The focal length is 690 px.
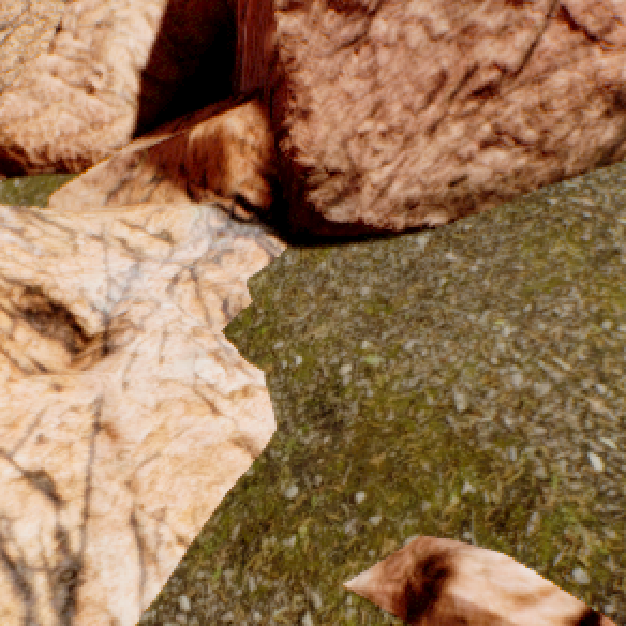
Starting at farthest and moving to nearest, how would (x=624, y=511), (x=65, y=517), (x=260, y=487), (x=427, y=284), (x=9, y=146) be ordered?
(x=9, y=146), (x=427, y=284), (x=260, y=487), (x=65, y=517), (x=624, y=511)

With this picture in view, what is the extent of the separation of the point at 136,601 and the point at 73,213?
2.86m

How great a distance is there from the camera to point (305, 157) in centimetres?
515

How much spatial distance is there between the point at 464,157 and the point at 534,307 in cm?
137

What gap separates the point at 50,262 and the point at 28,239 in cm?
23

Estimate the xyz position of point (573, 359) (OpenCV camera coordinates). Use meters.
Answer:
(1.34, 0.27, 3.72)

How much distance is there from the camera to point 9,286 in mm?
4142

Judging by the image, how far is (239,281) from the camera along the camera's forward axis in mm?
5029

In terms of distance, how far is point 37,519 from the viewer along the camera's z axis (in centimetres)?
329

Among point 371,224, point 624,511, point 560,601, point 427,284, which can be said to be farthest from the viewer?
point 371,224

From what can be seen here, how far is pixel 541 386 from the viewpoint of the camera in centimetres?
363

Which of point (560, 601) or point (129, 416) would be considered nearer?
point (560, 601)

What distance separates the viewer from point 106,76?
6.75 m

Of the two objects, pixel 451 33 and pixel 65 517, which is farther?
pixel 451 33

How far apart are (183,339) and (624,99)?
10.5ft

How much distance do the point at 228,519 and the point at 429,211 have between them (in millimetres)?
2549

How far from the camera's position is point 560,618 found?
2.71 m

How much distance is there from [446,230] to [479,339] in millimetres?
1110

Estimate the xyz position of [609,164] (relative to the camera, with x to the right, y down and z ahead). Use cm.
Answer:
(188, -89, 487)

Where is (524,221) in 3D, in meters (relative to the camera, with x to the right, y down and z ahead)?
(1.31, -0.52, 4.67)

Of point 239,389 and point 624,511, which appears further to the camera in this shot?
point 239,389

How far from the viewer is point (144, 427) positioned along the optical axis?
149 inches

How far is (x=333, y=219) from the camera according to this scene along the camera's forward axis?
5057 millimetres
